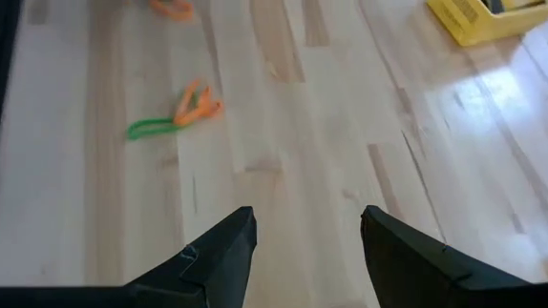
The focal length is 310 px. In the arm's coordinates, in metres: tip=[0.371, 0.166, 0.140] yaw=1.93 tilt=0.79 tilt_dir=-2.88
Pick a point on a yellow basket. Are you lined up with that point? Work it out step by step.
Yellow basket: pixel (474, 27)
Going straight down, the gripper lands at: (279, 271)
Offset right in the picture: about 0.219 m
Offset up in the picture: about 0.266 m
Picture right, in the arm's axes = (cos(yaw), sin(yaw)) = (cos(1.93), sin(1.93)) = (-0.352, 0.936)
Picture up, in the arm's axes = (-sin(yaw), cos(yaw)) = (-0.936, -0.352)
Move = offset right * picture right + offset up * picture up = 0.219 * (-0.352, 0.936) + 0.266 * (-0.936, -0.352) = (-0.326, 0.111) m
New position = tip + move = (0.371, 0.166) + (-0.326, 0.111) = (0.045, 0.277) m
Distance to move = sqrt((-0.326)^2 + 0.111^2) = 0.344 m
Lined up (within 0.02 m)? 0.344 >= 0.02, so no
